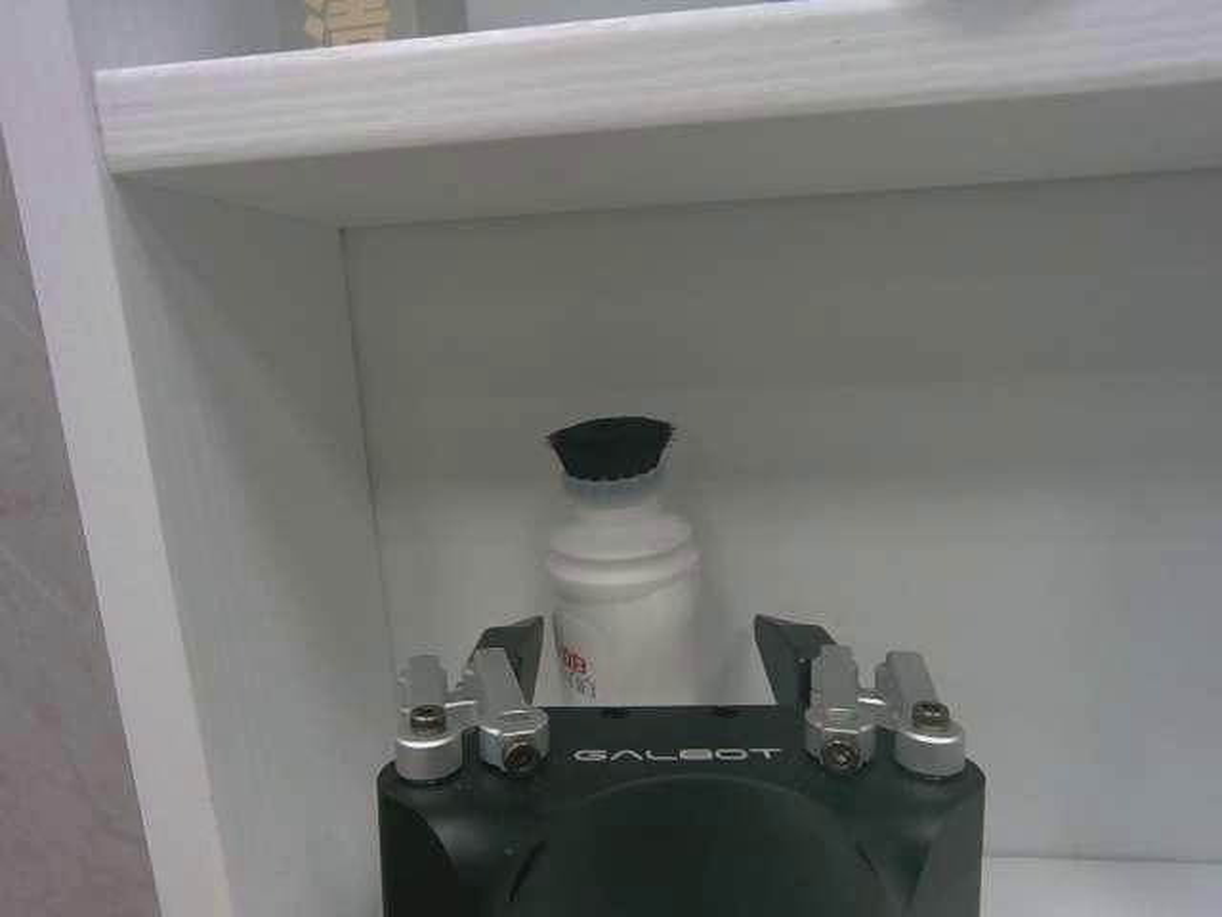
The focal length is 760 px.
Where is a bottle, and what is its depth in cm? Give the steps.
Location: (625, 558)
Edges: (547, 561), (697, 561)
Apparent size = 697 - 547 = 150 px
True size ≈ 3.8 cm
Distance = focal length · true size / apparent size = 760 · 3.8 / 150 = 19.3 cm
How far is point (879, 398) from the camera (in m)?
0.215
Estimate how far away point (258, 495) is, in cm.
17.2
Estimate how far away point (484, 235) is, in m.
0.218
